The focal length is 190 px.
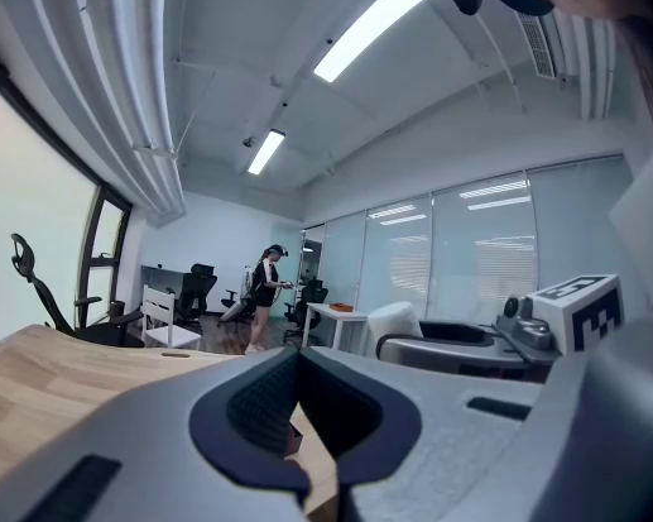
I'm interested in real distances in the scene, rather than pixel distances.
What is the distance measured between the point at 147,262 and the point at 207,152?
2.526 metres

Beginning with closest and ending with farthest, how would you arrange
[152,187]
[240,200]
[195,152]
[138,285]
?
[152,187], [138,285], [195,152], [240,200]

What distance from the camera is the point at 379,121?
250.5cm

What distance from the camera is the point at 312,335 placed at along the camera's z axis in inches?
144.26

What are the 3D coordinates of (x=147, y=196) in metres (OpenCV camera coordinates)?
(-2.492, -0.918, 1.898)

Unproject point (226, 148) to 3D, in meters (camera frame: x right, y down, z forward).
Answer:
(-1.875, -2.200, 3.029)

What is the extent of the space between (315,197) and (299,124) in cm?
205.0

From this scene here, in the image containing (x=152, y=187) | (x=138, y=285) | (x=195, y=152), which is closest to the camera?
(x=152, y=187)

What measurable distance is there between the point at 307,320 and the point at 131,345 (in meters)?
2.304

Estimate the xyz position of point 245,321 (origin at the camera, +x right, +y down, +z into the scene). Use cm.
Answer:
(-167.3, 129.6, 367.1)

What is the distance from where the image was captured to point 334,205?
3.930 meters

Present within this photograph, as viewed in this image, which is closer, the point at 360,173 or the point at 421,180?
the point at 421,180

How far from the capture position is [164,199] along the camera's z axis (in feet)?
7.409

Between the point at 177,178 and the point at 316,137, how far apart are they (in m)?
2.319

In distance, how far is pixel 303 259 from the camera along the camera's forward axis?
4653 millimetres

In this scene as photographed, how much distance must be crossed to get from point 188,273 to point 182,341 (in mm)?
1225

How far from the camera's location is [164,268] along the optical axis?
107.62 inches

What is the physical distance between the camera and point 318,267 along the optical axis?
4.076 m

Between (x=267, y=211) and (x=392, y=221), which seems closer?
(x=392, y=221)

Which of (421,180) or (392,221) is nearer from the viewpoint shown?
(421,180)

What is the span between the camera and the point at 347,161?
3.708 metres

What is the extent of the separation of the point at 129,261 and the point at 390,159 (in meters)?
4.385

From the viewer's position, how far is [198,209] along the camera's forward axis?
3390 millimetres
